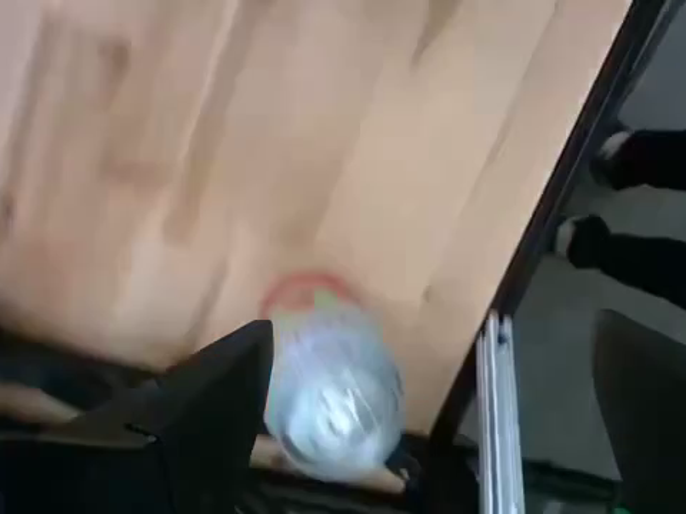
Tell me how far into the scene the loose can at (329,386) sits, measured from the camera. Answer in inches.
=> about 8.1 inches
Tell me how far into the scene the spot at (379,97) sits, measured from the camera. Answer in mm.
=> about 296 millimetres
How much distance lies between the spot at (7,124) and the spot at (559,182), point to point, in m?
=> about 0.352 metres
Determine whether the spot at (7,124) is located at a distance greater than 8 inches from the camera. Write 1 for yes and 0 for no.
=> 1
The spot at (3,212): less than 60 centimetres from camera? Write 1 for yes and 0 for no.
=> 1
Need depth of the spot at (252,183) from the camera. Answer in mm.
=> about 294 millimetres
